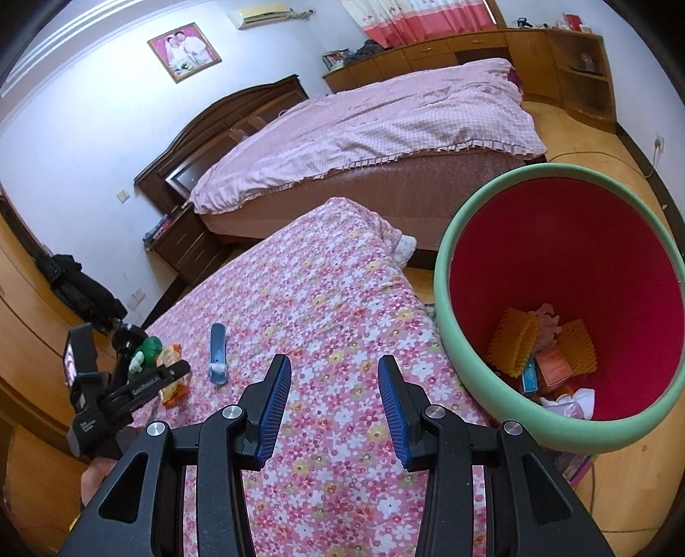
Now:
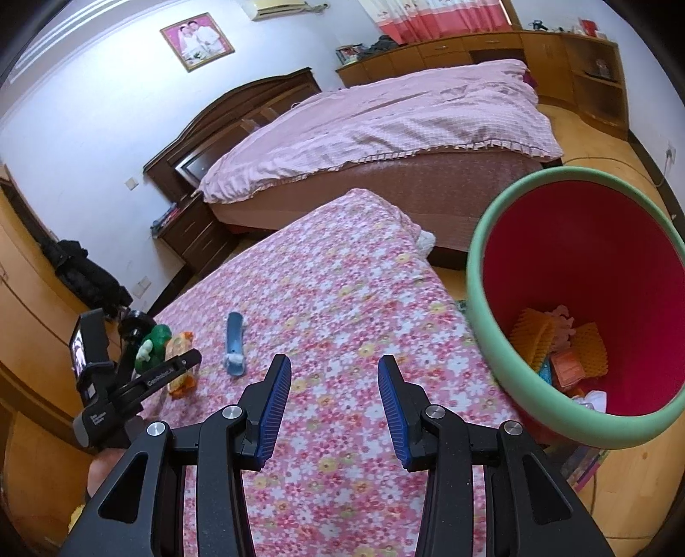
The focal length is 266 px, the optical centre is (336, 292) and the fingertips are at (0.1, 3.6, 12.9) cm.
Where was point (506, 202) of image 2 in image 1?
[478, 202]
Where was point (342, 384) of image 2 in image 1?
[313, 390]
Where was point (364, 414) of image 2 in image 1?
[333, 419]
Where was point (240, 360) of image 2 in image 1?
[222, 369]
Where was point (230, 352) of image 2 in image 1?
[213, 362]
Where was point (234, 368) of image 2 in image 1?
[217, 377]
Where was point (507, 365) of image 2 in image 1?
[470, 371]
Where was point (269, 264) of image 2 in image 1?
[251, 275]
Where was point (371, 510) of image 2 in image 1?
[340, 511]
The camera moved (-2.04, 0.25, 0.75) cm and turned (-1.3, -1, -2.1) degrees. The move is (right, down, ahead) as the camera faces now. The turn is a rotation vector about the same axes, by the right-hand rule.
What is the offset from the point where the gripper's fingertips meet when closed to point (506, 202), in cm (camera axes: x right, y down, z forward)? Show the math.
Match in image 1: (478, 202)
Lens distortion: too large to triangulate
Depth: about 19.3 cm
Right of the camera: about 15.3 cm
Down from the camera: about -8.2 cm
From the fingertips = (right, down, depth) - fingertips = (15.3, -8.2, 19.3) - (0.1, 3.6, 12.9) = (15.2, -11.8, 6.4) cm
If I closed now, would that point be between the fingertips? no
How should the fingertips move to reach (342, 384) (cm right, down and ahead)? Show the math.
Match in image 1: (313, 390)
Lens distortion: small
With the camera's turn undone = (313, 390) rotated by (1.3, 1, 2.1) degrees = (314, 382)
Parallax in x = 314 - 342 = -28 px
Pixels from centre = 314 - 336 = -22 px
Depth = (focal length * move right - pixels from centre * move ahead) / parallax = (266 * (-2.04) - (-22) * 0.75) / (-28) = (-542.64 - (-16.5)) / (-28) = -526.14 / (-28) = 18.8 cm
Right of the camera: about 0.4 cm
Down from the camera: about 6.7 cm
From the fingertips = (right, down, depth) - fingertips = (0.4, 6.7, 18.8) - (0.1, 3.6, 12.9) = (0.3, 3.1, 5.9) cm
If I closed now, would that point be between the fingertips? no
